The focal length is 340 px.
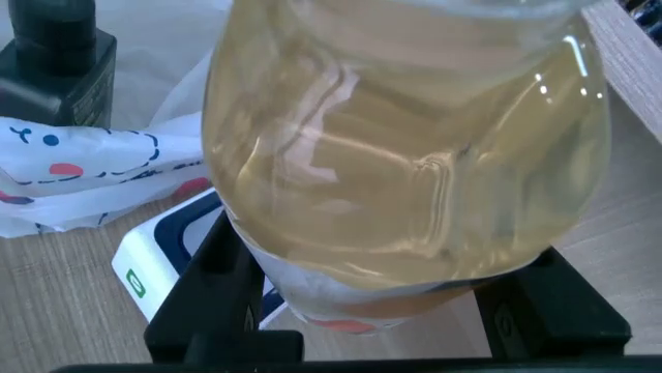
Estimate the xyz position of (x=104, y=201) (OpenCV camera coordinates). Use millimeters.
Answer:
(-134, 10, 199)

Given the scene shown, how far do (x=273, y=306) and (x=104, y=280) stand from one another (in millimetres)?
103

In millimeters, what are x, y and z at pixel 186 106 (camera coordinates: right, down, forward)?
(-122, -67, 285)

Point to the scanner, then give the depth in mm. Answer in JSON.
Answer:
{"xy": [170, 258], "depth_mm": 178}

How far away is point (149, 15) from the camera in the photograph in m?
0.295

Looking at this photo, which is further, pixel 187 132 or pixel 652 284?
pixel 652 284

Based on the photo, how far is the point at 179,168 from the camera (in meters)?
0.214

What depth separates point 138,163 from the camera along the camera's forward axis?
0.186m

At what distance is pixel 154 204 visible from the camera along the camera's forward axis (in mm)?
234

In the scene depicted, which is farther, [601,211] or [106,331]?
[601,211]

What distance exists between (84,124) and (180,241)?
85 millimetres

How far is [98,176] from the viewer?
0.592 ft

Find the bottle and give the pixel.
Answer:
(402, 155)

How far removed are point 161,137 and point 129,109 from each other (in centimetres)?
10.4

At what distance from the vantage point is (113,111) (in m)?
0.252

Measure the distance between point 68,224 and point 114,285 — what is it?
4.6 cm

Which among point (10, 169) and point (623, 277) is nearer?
point (10, 169)

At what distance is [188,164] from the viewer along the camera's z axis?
21.6cm

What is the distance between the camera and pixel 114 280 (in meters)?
0.203
